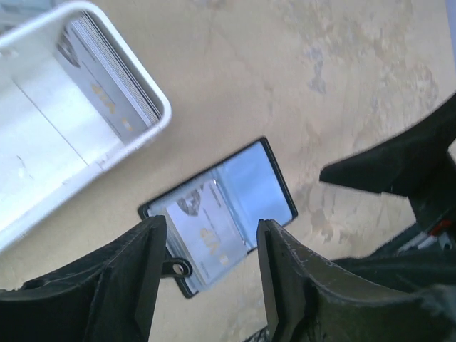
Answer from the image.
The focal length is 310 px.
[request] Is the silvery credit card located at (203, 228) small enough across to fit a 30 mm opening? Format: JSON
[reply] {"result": false}
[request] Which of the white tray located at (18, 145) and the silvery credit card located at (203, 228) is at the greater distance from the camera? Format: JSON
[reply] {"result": "silvery credit card"}
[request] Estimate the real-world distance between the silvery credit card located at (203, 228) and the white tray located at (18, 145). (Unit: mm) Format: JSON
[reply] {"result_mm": 164}
